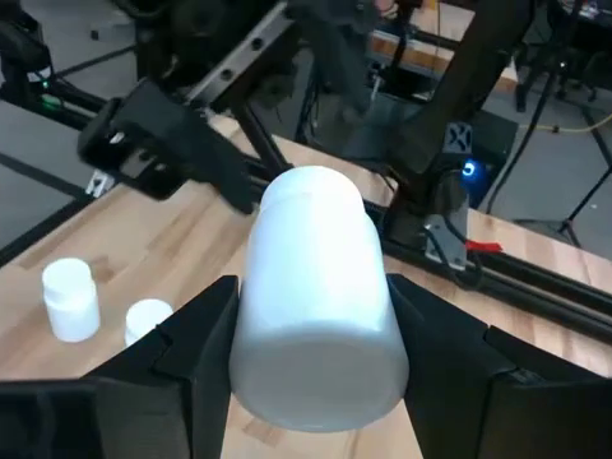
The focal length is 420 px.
Can I get the width of the white pill bottle? I need it in inches. -> 1.3 inches
The white pill bottle length? I need it in inches. -> 2.7 inches
The round white cap at (149, 311) and the white pill bottle: which is further from the camera? -> the round white cap
